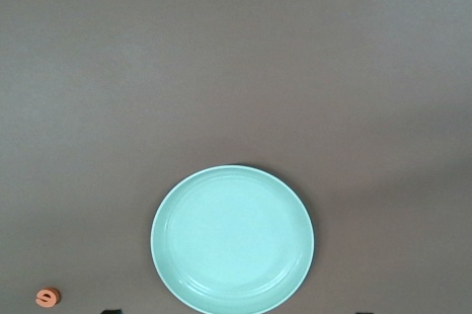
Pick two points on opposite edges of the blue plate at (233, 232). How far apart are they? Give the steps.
Actual size ≈ 19.8 cm
Opposite edges: (151, 241), (313, 241)
Size in the image = 313 − 151 = 162 px
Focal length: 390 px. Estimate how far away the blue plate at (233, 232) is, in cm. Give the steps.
Depth = focal length × actual size ÷ size in the image = 390 × 19.8 ÷ 162 = 47.7 cm
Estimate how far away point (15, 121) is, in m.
0.461
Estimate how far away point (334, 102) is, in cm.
46.3
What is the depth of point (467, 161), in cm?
48.3
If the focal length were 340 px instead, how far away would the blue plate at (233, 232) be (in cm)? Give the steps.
Depth = focal length × actual size ÷ size in the image = 340 × 19.8 ÷ 162 = 41.6 cm
